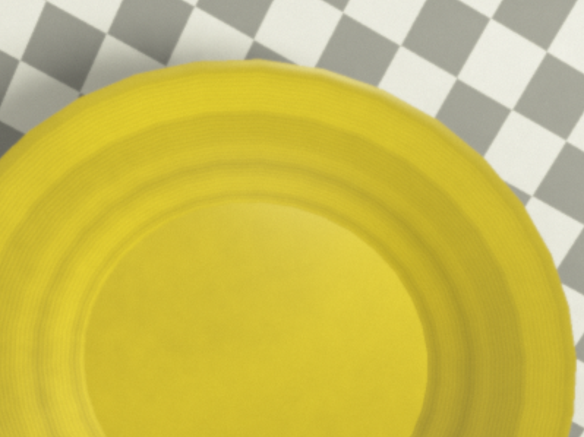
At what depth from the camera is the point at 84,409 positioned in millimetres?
230

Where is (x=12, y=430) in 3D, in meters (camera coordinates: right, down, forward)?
(-0.079, 0.060, 0.224)

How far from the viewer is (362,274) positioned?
21.8 cm

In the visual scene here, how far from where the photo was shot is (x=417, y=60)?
0.685ft

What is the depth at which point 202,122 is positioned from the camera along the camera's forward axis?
0.20 metres

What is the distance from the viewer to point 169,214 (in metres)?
0.22

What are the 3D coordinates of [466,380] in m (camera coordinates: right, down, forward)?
(0.050, 0.046, 0.217)

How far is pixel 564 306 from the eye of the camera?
0.652 feet

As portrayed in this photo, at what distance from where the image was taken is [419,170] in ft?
0.65

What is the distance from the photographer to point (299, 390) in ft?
0.74
